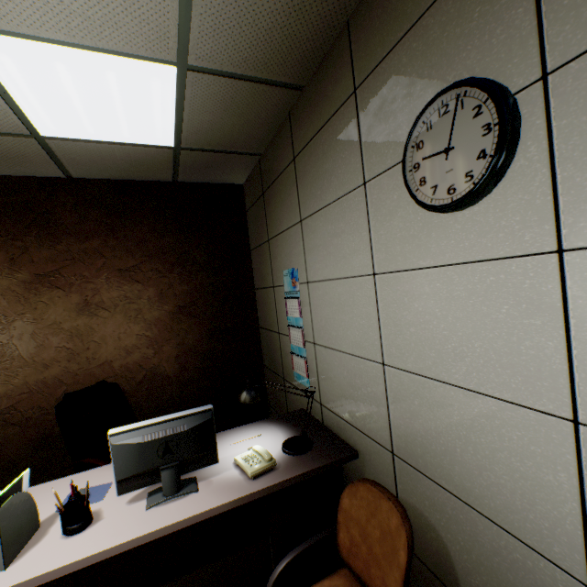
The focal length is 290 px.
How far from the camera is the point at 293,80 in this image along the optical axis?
1.95 meters

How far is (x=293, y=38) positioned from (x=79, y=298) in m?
2.97

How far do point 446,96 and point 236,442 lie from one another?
224 cm

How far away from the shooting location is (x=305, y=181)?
7.11 feet

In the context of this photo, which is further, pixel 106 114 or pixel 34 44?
pixel 106 114

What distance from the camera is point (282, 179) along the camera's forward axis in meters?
2.54

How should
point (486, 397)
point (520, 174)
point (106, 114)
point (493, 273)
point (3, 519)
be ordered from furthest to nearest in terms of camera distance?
point (106, 114) → point (3, 519) → point (486, 397) → point (493, 273) → point (520, 174)

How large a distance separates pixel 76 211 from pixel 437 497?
3.77 m

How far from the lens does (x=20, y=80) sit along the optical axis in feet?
5.57

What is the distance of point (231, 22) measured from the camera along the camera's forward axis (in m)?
1.49

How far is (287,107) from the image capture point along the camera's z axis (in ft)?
7.34

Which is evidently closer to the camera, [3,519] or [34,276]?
[3,519]

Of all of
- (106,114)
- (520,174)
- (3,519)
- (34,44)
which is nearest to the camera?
(520,174)

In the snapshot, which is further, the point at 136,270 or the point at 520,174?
the point at 136,270

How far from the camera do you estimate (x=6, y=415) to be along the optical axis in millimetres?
2754

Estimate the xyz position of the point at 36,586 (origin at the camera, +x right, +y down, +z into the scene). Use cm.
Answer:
(-108, 124, 124)

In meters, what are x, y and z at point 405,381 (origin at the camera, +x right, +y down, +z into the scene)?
(0.55, 0.43, 1.44)

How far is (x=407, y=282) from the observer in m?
1.36

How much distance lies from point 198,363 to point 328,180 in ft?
8.43

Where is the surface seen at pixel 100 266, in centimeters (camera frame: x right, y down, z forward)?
(-202, -28, 308)

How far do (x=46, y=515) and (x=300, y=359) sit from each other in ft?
5.96

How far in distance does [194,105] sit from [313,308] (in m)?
1.70

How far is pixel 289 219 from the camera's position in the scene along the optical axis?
251 centimetres
